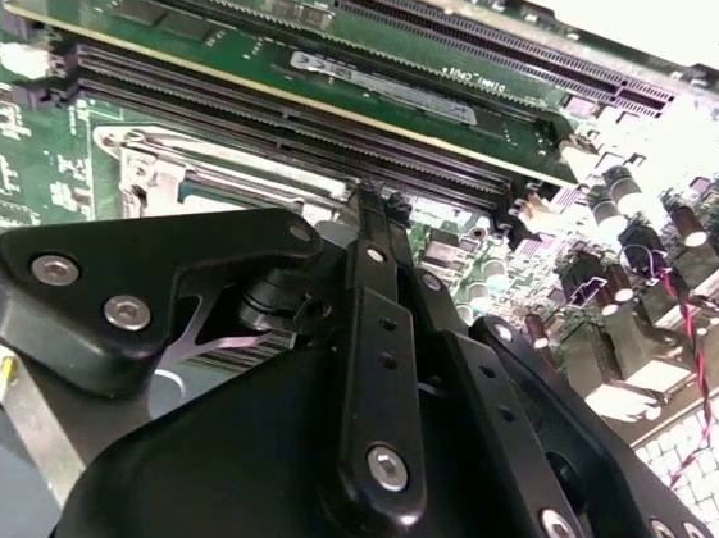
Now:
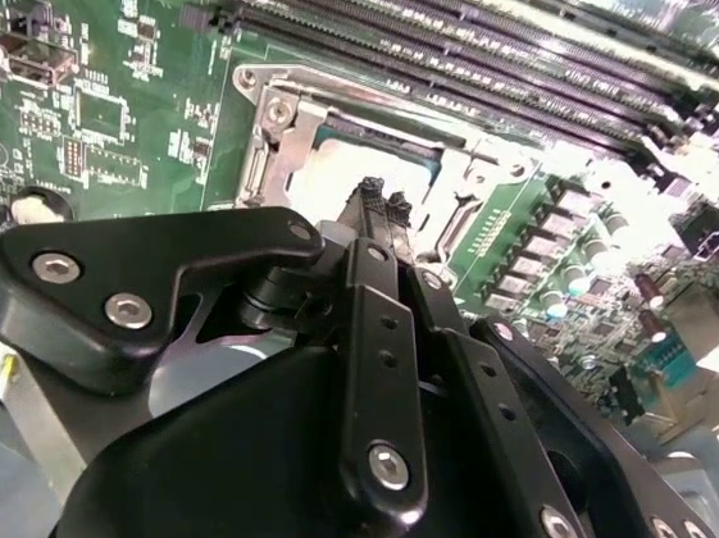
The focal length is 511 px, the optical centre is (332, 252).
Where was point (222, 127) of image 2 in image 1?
[97, 179]
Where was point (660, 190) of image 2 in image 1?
[512, 249]
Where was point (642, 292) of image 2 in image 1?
[530, 332]
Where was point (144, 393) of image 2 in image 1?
on the gripper
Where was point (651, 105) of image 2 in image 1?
[502, 164]
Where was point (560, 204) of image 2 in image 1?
[429, 253]
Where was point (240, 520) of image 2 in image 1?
on the gripper
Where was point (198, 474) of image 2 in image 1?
on the gripper
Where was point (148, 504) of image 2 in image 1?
on the gripper
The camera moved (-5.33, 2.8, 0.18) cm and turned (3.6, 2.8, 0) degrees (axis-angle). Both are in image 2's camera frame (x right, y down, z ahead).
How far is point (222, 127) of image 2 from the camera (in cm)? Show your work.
Match in image 1: (97, 179)
Lens distortion: small
Corrected for the turn = (97, 179) rotated by (-3.6, -2.8, 0) degrees = (68, 210)
Disparity in x = 68 - 222 = -154 px
Pixels from centre = 68 - 332 = -264 px
Depth = (focal length * move right - pixels from centre * move ahead) / disparity = (511 * (-5.33) - (-264) * 0.18) / (-154) = (-2723.63 - (-47.52)) / (-154) = -2676.11 / (-154) = 17.4 cm
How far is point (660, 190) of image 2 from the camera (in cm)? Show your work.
Match in image 1: (512, 249)
Lens distortion: small
Corrected for the turn = (512, 249) rotated by (-3.6, -2.8, 0) degrees = (485, 281)
Disparity in x = 485 - 660 = -175 px
Pixels from centre = 485 - 332 = 153 px
Depth = (focal length * move right - pixels from centre * move ahead) / disparity = (511 * (-5.33) - 153 * 0.18) / (-175) = (-2723.63 - 27.54) / (-175) = -2751.17 / (-175) = 15.7 cm
